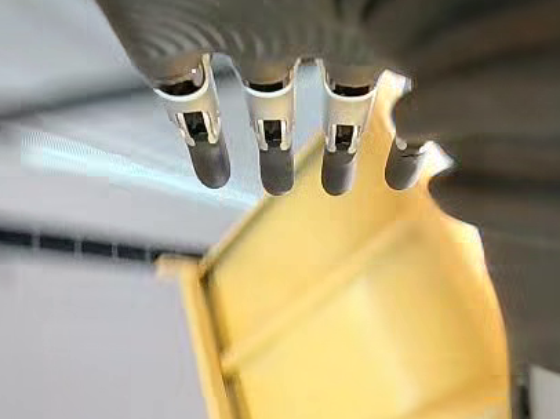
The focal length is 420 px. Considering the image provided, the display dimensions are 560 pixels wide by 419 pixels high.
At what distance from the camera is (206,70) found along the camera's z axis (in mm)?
113

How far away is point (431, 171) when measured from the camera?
154mm

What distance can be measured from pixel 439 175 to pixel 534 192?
0.02 meters

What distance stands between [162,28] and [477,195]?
71mm

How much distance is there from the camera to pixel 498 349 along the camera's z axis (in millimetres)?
135

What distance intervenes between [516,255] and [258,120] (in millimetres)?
105

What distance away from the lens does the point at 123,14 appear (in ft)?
0.30

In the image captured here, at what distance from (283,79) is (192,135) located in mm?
43

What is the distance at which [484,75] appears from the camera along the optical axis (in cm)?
5.5

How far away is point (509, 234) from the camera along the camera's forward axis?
0.189 feet

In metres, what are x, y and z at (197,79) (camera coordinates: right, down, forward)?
(-0.021, -0.033, 0.115)

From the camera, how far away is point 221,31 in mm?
94

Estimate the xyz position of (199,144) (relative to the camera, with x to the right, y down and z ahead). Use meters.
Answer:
(-0.027, -0.022, 0.150)

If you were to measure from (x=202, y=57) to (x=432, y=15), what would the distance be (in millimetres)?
58

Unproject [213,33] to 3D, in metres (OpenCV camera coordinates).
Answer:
(-0.014, -0.037, 0.095)

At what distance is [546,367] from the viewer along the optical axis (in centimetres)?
5.7

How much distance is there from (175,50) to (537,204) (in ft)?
0.27

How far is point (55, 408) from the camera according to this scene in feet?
2.20
